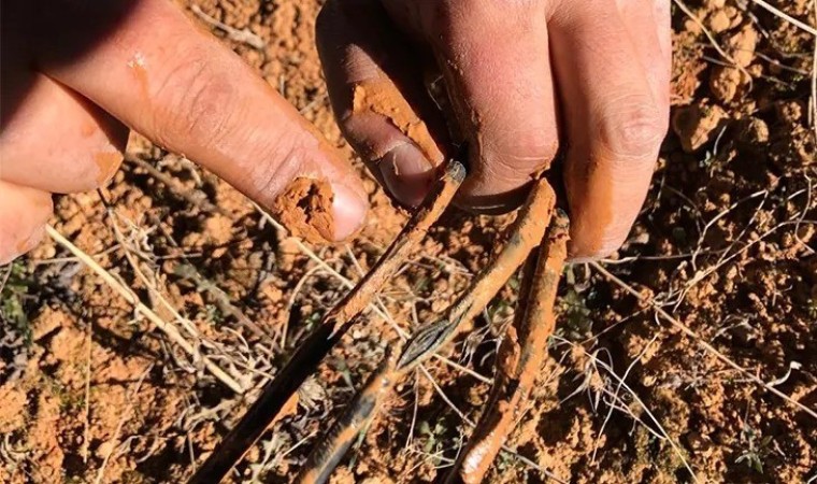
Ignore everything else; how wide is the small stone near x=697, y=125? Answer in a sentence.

A grasp on the small stone near x=697, y=125 requires a jaw opening of about 0.5 inches.

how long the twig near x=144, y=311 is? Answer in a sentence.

The maximum extent of the twig near x=144, y=311 is roughly 2.5 inches.

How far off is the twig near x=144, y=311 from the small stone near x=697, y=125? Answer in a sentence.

The distance of the small stone near x=697, y=125 from the twig near x=144, y=311 is about 5.7 inches.

